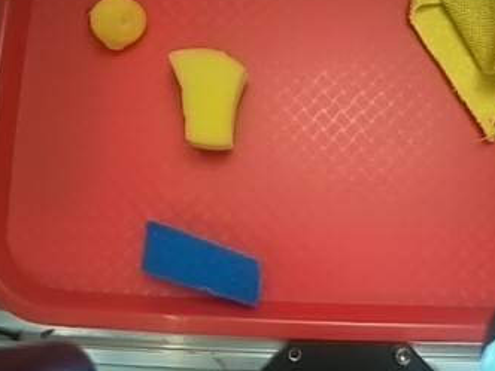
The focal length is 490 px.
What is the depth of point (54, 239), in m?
0.294
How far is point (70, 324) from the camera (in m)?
0.275
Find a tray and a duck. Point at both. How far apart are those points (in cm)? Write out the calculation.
Tray: at (327, 301), depth ≈ 29.3 cm
Duck: at (120, 18), depth ≈ 29.8 cm
Offset across the image ≈ 21.3 cm
Depth offset = 29.8 − 29.3 = 0.5 cm
Straight-line distance = √(offset across the image² + depth offset²) = √(21.3² + 0.5²) = 21.3 cm
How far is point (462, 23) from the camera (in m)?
0.306
